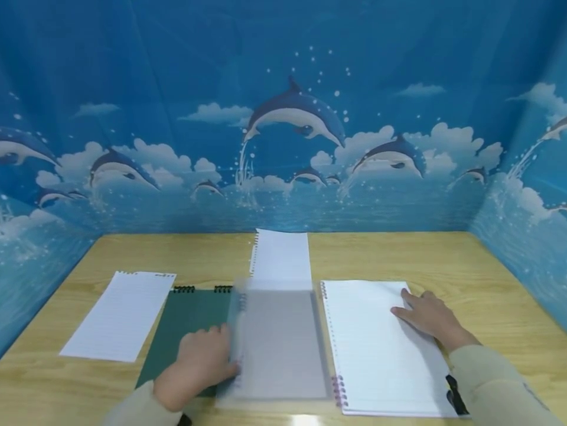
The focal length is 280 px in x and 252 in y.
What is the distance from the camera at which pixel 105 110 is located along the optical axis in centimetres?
49.9

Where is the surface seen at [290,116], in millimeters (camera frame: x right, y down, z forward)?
(12, -197, 522)

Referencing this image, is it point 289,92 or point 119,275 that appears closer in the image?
point 289,92

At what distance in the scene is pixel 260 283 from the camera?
0.604 metres

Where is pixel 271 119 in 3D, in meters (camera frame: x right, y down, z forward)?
(-0.024, -0.193, 0.524)

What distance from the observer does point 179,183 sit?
0.613 metres

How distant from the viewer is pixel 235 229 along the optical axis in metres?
0.750

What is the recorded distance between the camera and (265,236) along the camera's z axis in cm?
74.0

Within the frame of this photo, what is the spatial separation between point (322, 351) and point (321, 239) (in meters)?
0.318

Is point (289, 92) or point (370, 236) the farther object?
point (370, 236)

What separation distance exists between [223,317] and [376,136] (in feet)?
1.604

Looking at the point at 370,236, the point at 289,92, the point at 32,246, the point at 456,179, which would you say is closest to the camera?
the point at 289,92

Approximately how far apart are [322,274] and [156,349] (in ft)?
1.200

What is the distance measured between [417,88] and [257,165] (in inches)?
12.80

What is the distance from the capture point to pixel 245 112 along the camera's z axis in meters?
0.506

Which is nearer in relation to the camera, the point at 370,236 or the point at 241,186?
the point at 241,186

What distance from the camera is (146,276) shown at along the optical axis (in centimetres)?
61.1

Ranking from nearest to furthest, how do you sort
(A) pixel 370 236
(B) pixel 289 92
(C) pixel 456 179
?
(B) pixel 289 92
(C) pixel 456 179
(A) pixel 370 236

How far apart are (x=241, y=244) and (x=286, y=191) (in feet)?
0.655

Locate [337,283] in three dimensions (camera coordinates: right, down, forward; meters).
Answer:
(0.115, 0.167, 0.609)

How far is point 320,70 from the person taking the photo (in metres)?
0.469

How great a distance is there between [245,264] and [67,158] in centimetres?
44.7

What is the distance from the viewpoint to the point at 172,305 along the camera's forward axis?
55.4cm
